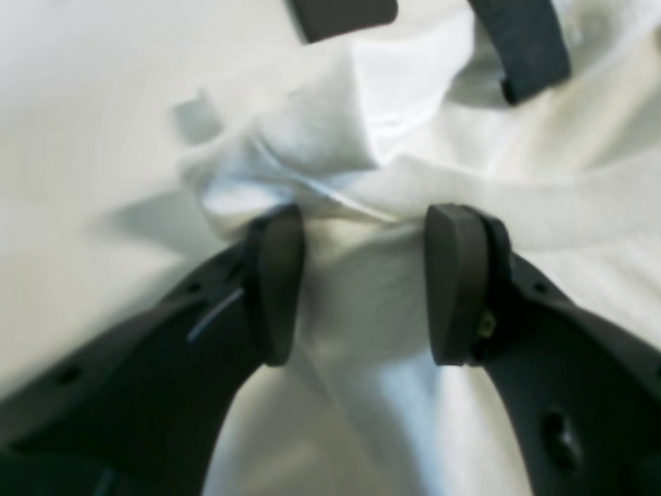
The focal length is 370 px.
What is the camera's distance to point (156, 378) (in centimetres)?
6.6

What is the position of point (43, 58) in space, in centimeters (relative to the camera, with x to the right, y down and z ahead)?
(-8.4, -5.6, 11.9)

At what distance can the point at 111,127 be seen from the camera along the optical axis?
120 millimetres

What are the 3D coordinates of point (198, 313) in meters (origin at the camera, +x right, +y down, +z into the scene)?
(-0.025, 0.013, 0.075)

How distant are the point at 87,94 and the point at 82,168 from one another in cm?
2.3

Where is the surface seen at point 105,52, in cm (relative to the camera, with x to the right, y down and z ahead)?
(-6.9, -6.0, 12.3)

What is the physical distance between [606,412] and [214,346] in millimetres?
72

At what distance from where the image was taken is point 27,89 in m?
0.117

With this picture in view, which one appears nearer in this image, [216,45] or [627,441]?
[627,441]

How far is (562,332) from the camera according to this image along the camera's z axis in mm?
65

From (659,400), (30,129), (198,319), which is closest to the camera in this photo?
(659,400)

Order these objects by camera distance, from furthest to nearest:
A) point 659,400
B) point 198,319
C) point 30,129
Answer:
1. point 30,129
2. point 198,319
3. point 659,400

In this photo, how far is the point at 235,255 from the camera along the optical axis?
0.305ft

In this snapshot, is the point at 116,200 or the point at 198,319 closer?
the point at 198,319

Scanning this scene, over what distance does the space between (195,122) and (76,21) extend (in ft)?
0.150

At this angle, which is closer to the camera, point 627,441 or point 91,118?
point 627,441

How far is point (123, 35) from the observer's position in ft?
0.409

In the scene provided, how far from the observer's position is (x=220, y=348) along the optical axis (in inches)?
3.15

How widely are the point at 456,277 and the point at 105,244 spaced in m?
0.099

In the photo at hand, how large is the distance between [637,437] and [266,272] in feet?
0.242

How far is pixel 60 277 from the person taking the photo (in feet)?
0.368

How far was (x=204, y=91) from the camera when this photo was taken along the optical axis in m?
0.125

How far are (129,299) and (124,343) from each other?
5.5 centimetres
